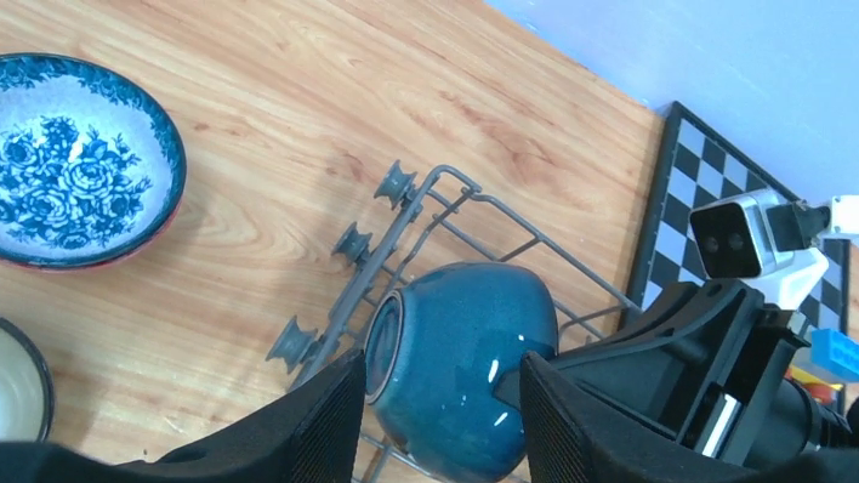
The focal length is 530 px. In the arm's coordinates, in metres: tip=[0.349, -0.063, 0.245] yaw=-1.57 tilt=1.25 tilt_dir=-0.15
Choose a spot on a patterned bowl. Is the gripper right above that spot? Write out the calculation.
Patterned bowl: at (52, 158)
Spot straight below the gripper: (293, 427)
Offset right in the image ≈ -0.162 m
Offset up in the image ≈ 0.140 m
Image right, in the arm's axes = (cos(yaw), sin(yaw)) = (cos(-1.57), sin(-1.57)) = (0.001, -1.000)
Image up, in the arm's axes = (-sin(yaw), cos(yaw)) = (1.000, 0.001)
Move = offset right × image right + offset up × image up = -0.162 × (0.001, -1.000) + 0.140 × (1.000, 0.001) = (0.140, 0.162) m
Goal = tip + move = (0.349, -0.063) + (0.140, 0.162) = (0.489, 0.099) m
Length of the move = √(0.140² + 0.162²) = 0.214 m
Lined up (within 0.02 m)? 0.214 ≥ 0.02, so no
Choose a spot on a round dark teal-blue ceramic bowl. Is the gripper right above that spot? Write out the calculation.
Round dark teal-blue ceramic bowl: at (456, 328)
Spot straight below the gripper: (293, 427)
Offset right in the image ≈ 0.040 m
Offset up in the image ≈ 0.034 m
Image right, in the arm's axes = (cos(yaw), sin(yaw)) = (cos(-1.57), sin(-1.57)) = (0.001, -1.000)
Image up, in the arm's axes = (-sin(yaw), cos(yaw)) = (1.000, 0.001)
Move = offset right × image right + offset up × image up = 0.040 × (0.001, -1.000) + 0.034 × (1.000, 0.001) = (0.034, -0.040) m
Goal = tip + move = (0.349, -0.063) + (0.034, -0.040) = (0.383, -0.103) m
Length of the move = √(0.034² + (-0.040)²) = 0.052 m
Lined up (within 0.02 m)? 0.052 ≥ 0.02, so no
